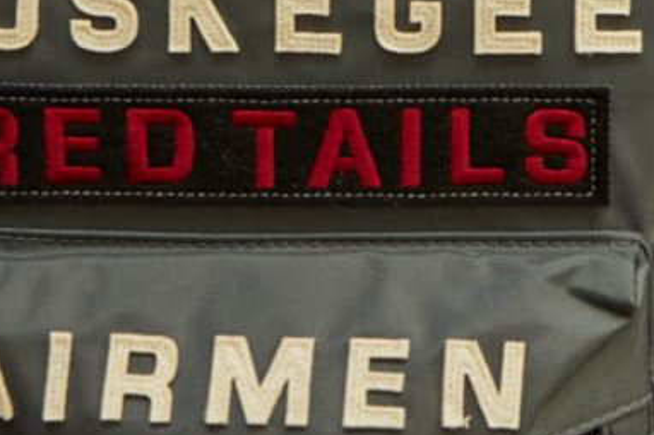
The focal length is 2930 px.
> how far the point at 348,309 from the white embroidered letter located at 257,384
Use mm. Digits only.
31
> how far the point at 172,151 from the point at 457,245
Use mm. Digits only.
82
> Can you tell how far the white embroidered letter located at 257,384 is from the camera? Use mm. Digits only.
775
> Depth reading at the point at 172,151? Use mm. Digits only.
802
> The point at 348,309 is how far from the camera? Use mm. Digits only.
785
